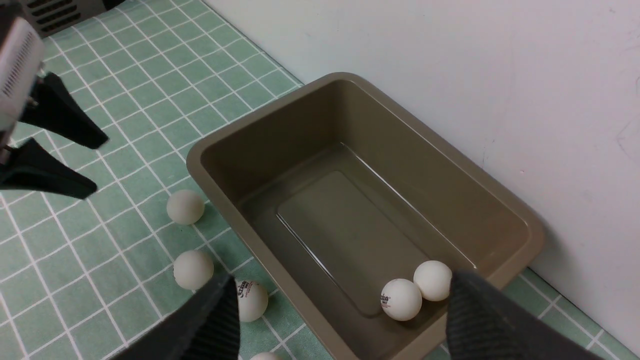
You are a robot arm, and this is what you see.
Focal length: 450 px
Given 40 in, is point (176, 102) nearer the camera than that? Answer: Yes.
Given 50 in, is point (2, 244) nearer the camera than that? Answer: Yes.
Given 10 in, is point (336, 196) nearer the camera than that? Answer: No.
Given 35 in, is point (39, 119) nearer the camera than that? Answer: Yes.
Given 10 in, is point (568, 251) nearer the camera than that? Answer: No.
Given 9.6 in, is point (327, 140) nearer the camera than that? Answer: No.
